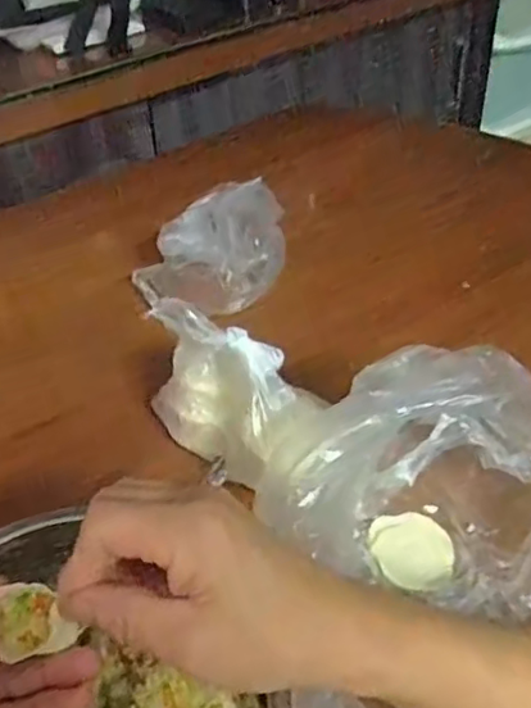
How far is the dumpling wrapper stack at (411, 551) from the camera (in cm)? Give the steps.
Edge pixels: (368, 551), (455, 551)
True span: about 5.1 cm
Span in the image = 455 - 368 = 87 px
Focal length: about 720 px
Depth = focal length * true span / span in the image = 720 * 5.1 / 87 = 42.2 cm
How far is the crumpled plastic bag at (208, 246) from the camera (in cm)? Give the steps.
Edge pixels: (134, 271), (282, 271)
True span: about 13.7 cm
Span in the image = 282 - 134 = 148 px
Depth = focal length * true span / span in the image = 720 * 13.7 / 148 = 66.6 cm
